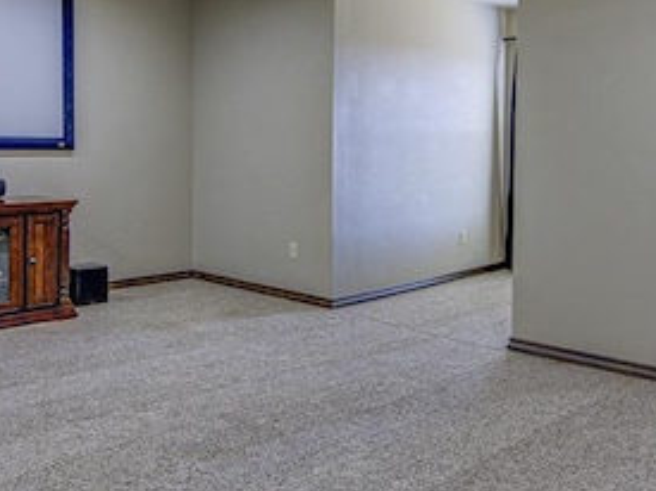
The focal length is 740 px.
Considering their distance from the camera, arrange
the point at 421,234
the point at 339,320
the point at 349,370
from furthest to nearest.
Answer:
the point at 421,234
the point at 339,320
the point at 349,370

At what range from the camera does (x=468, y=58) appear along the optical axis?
662 cm

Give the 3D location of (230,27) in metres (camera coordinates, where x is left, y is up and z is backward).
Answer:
(0.80, 1.79, -5.89)

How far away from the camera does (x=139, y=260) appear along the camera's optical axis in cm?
598

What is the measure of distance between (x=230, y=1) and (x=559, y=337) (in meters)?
3.54

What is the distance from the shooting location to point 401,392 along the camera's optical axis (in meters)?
3.70

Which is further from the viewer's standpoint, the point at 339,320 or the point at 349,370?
the point at 339,320

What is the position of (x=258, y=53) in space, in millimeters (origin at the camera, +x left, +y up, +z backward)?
(550, 1513, -5697)

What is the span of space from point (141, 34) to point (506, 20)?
3.41 m

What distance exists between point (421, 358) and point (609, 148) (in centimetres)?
151

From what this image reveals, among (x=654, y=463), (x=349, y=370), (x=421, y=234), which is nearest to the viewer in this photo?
(x=654, y=463)

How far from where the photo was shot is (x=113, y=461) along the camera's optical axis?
9.12 ft

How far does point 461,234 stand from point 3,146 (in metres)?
3.90

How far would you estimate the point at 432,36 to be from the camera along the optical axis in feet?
20.2

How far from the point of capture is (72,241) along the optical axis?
553 cm

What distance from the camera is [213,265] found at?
20.5 ft

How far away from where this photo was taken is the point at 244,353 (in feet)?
13.9

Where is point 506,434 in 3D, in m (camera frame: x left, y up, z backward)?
(-0.71, -0.75, -3.23)

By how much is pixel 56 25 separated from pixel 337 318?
9.64 feet

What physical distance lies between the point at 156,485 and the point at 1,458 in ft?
2.07

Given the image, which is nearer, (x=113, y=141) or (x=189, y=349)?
(x=189, y=349)

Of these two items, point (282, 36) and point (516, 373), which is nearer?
point (516, 373)

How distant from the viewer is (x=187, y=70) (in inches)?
243
